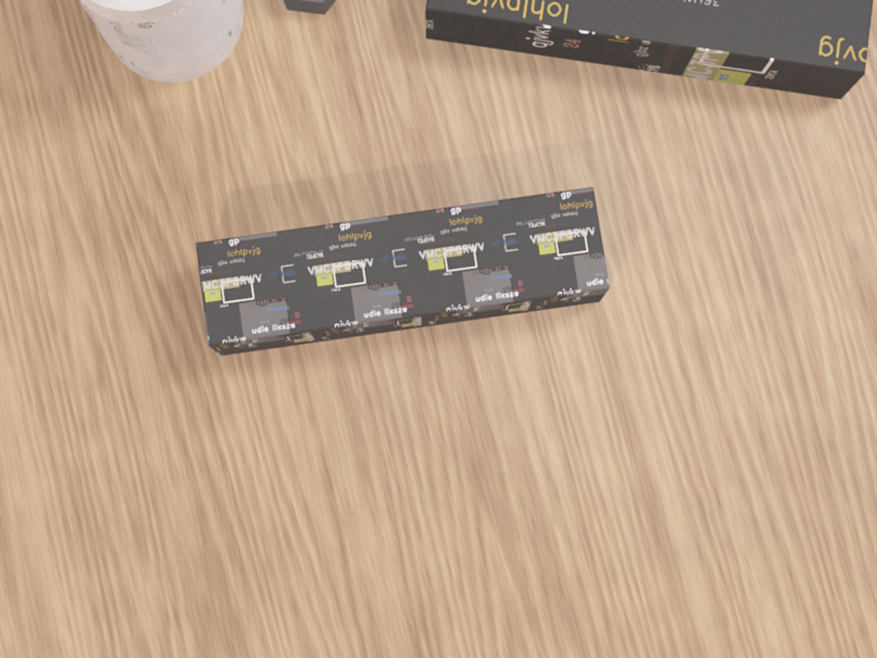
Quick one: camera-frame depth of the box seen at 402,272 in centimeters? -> 66.9
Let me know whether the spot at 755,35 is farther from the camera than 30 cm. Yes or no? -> Yes.
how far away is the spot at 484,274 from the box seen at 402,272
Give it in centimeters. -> 3.7
